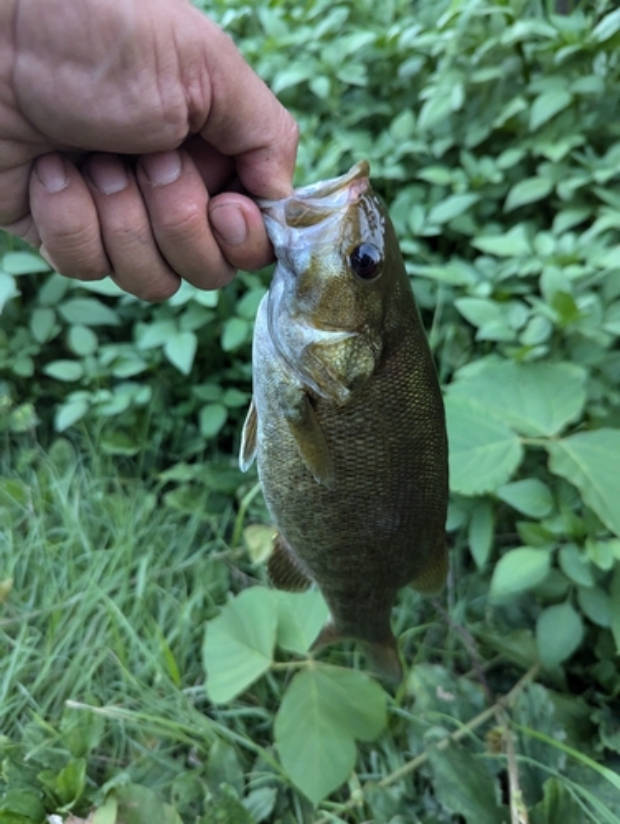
How far is the broad leaf @ x=327, y=725 from where the picture was taken? 561mm
Exceeds 150mm in width: the broad leaf @ x=327, y=725? Reply YES or NO. NO
